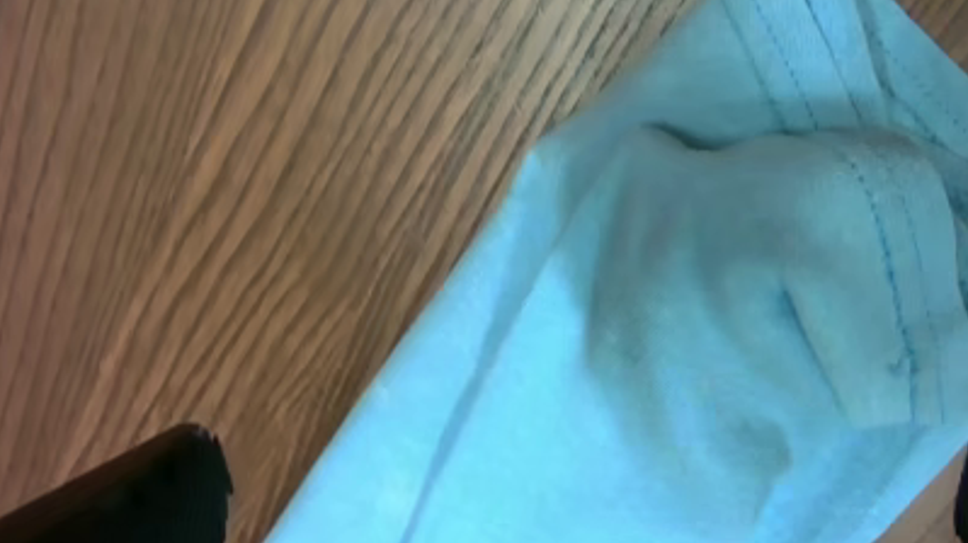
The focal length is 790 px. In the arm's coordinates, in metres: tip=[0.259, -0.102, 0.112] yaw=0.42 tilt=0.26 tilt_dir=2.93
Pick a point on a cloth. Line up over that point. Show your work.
Cloth: pixel (789, 260)
Going straight down, the gripper lands at: (670, 246)
Offset right in the image ~ 0.025 m
Offset up in the image ~ 0.001 m
Image right, in the arm's axes = (cos(yaw), sin(yaw)) = (cos(0.42), sin(0.42)) = (0.913, 0.408)
Image up, in the arm's axes = (-sin(yaw), cos(yaw)) = (-0.408, 0.913)
Move = offset right * image right + offset up * image up = 0.025 * (0.913, 0.408) + 0.001 * (-0.408, 0.913) = (0.022, 0.011) m
Goal = tip + move = (0.259, -0.102) + (0.022, 0.011) = (0.281, -0.091) m
Length of the move = sqrt(0.022**2 + 0.011**2) = 0.025 m
Lined up before moving (within 0.02 m)? 0.025 >= 0.02, so no
